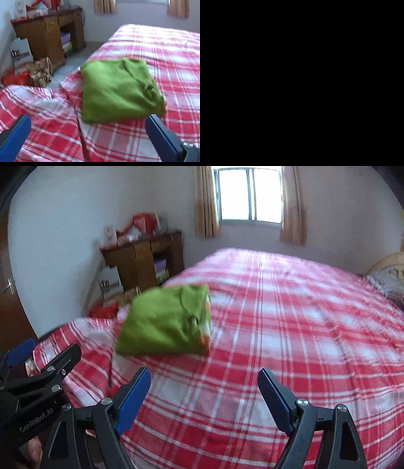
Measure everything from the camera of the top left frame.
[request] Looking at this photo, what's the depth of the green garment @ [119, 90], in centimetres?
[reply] The depth is 34.0cm.
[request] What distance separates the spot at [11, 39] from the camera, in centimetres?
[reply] Maybe 148.5cm.
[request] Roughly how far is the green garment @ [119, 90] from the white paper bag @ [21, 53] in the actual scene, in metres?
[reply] It comes to 1.630m.
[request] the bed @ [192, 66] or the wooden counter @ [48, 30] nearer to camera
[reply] Should be the bed.
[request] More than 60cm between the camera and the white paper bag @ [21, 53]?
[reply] Yes.
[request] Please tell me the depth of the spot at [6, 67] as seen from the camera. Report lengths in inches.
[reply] That's 58.2in.
